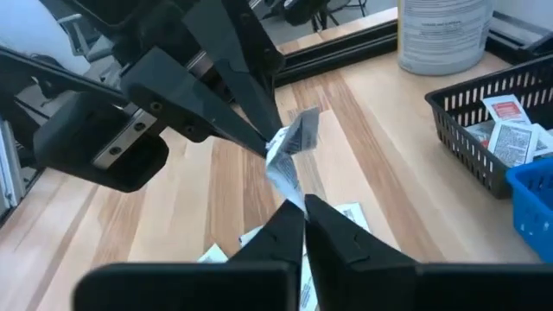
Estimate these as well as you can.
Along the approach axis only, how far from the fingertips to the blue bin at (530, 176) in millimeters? 73 mm in the pointing direction.
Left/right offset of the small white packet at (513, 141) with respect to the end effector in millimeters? Best guess: 195 mm right.
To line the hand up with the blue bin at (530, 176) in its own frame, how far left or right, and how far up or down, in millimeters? Shift 158 mm right and 22 mm down.
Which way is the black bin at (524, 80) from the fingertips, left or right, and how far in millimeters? Just about 227 mm right.
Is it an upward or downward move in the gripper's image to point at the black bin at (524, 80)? Looks like up.
